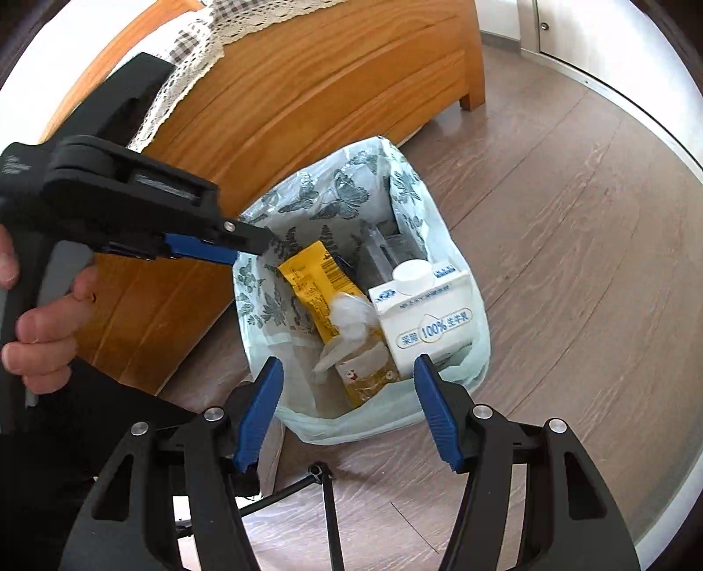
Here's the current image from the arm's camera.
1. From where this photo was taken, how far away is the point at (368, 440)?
Around 38.0 cm.
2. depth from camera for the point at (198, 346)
The camera is 57.2 cm from the point at (198, 346).
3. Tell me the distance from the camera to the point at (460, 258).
Depth: 17.7 cm.
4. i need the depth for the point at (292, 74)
26.0 cm.
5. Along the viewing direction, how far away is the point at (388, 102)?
Estimated at 38.2 cm.
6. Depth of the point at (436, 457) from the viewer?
Its depth is about 33.6 cm.
